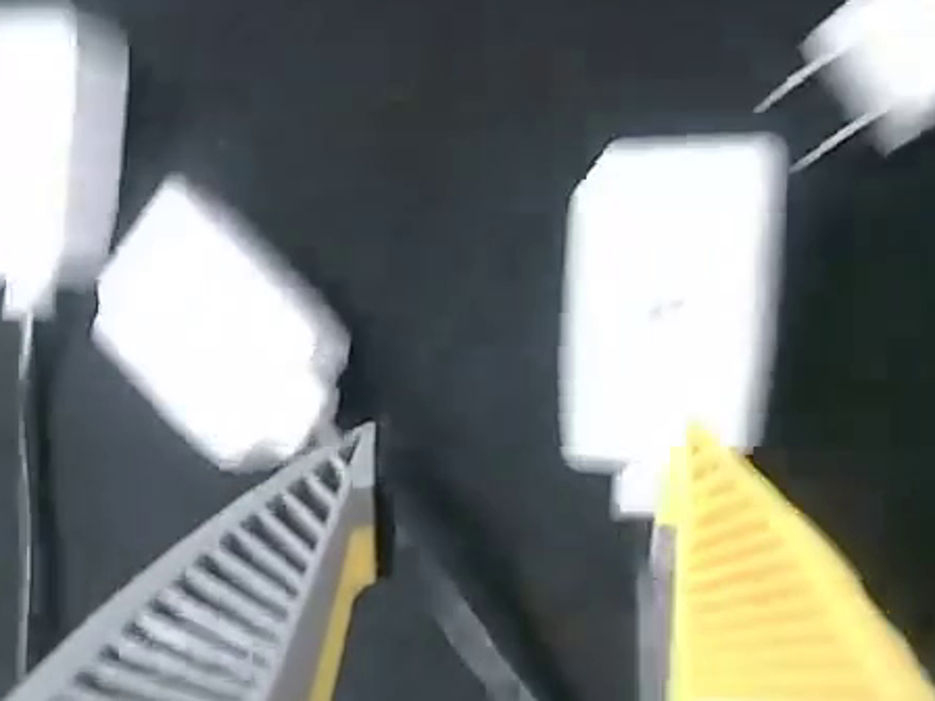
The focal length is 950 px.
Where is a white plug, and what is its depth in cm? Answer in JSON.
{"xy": [51, 67], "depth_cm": 20.7}
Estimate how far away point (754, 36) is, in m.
0.167
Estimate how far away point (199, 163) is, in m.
0.207
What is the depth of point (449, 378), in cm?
18.2
